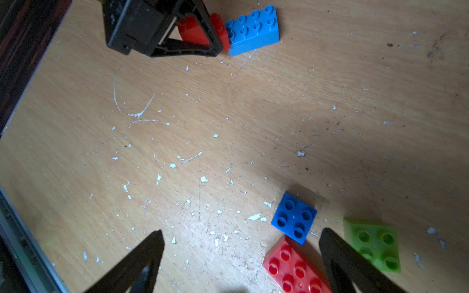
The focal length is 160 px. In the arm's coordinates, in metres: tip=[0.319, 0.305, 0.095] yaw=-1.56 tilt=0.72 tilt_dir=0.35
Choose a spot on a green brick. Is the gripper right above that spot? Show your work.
Green brick: at (370, 236)
Where the gripper would land: (259, 212)
Error right in the image ~ 0.091 m
Error up in the image ~ -0.009 m
Image right, in the arm's axes = (cos(yaw), sin(yaw)) = (cos(-1.56), sin(-1.56)) = (0.011, -1.000)
Image up, in the arm's axes = (-sin(yaw), cos(yaw)) = (1.000, 0.011)
Move = error right * image right + error up * image up = 0.091 * (0.011, -1.000) + (-0.009) * (1.000, 0.011) = (-0.008, -0.091) m
New position = tip + move = (0.319, 0.305) + (-0.008, -0.091) = (0.311, 0.214) m
Distance to move = sqrt((-0.008)**2 + (-0.091)**2) = 0.091 m
Lined up (within 0.02 m)? 0.091 >= 0.02, so no
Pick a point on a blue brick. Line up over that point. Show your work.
Blue brick: at (253, 31)
Where the gripper would land: (259, 212)
Error right in the image ~ -0.001 m
Error up in the image ~ 0.193 m
Image right, in the arm's axes = (cos(yaw), sin(yaw)) = (cos(-1.56), sin(-1.56)) = (0.011, -1.000)
Image up, in the arm's axes = (-sin(yaw), cos(yaw)) = (1.000, 0.011)
Move = error right * image right + error up * image up = -0.001 * (0.011, -1.000) + 0.193 * (1.000, 0.011) = (0.193, 0.003) m
New position = tip + move = (0.319, 0.305) + (0.193, 0.003) = (0.512, 0.308) m
Distance to move = sqrt(0.193**2 + 0.003**2) = 0.193 m
Already lined up (within 0.02 m)? 0.193 >= 0.02, so no
